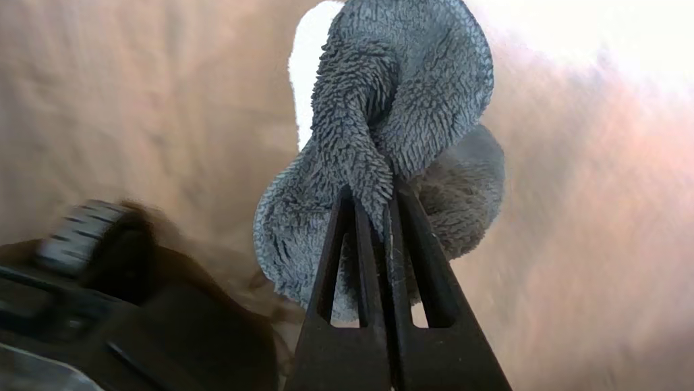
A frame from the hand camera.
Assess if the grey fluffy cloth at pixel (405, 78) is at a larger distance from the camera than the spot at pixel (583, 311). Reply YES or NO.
NO
